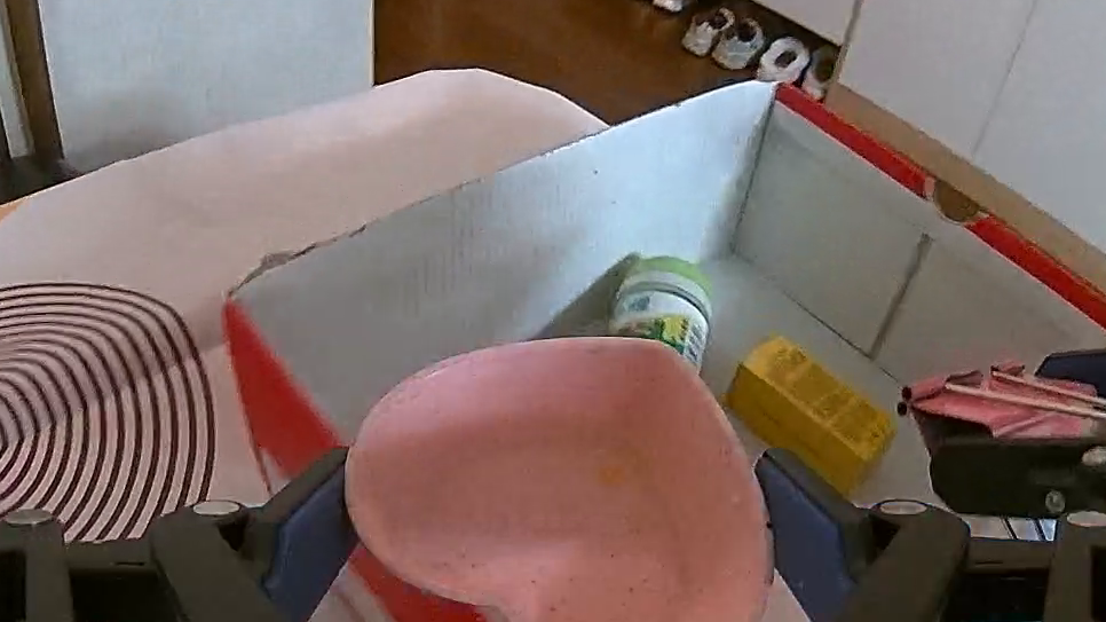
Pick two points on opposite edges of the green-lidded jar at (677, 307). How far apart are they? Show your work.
True size: about 4.5 cm
Opposite edges: (617, 286), (711, 320)
Apparent size = sqrt((711 - 617)^2 + (320 - 286)^2) = 100 px
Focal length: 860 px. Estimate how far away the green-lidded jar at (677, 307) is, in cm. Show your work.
Depth = focal length * true size / apparent size = 860 * 4.5 / 100 = 38.7 cm
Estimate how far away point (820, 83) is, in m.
2.160
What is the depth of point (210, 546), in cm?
8.6
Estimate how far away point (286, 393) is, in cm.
23.8
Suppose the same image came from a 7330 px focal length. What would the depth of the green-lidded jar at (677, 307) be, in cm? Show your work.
Depth = focal length * true size / apparent size = 7330 * 4.5 / 100 = 329.9 cm
